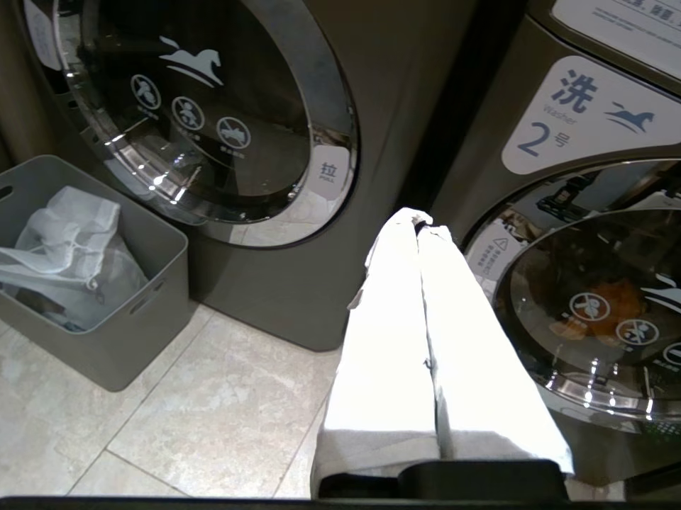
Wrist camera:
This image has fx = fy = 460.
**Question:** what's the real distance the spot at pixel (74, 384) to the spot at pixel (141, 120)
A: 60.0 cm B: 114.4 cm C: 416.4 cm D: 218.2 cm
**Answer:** A: 60.0 cm

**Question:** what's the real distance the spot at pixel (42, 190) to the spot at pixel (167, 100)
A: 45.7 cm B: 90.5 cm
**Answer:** A: 45.7 cm

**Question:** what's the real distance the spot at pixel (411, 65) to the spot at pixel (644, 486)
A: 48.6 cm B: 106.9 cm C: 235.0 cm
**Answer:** B: 106.9 cm

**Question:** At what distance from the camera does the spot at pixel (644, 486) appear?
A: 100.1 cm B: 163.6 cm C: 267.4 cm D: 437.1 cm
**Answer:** A: 100.1 cm

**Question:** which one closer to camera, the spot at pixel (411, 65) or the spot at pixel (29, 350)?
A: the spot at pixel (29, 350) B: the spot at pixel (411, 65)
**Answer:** B: the spot at pixel (411, 65)

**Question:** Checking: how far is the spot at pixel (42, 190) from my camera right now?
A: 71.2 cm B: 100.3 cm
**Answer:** B: 100.3 cm

